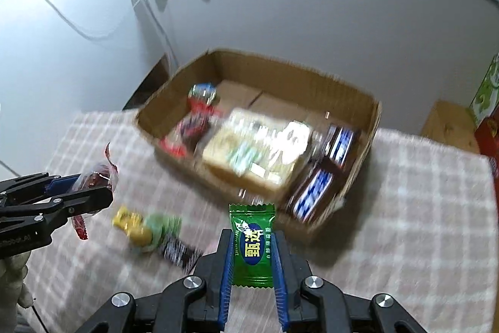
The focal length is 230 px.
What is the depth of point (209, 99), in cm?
31.4
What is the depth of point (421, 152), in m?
0.235
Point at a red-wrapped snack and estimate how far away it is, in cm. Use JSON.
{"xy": [103, 173], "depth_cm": 17.2}
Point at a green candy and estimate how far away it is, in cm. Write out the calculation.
Position in the image: (251, 221)
Edges: (252, 205), (252, 287)
Span in the image = 287 − 205 = 82 px
Physical span ≈ 4.4 cm
Depth = focal length × physical span / span in the image = 230 × 4.4 / 82 = 12.3 cm
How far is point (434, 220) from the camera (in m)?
0.195
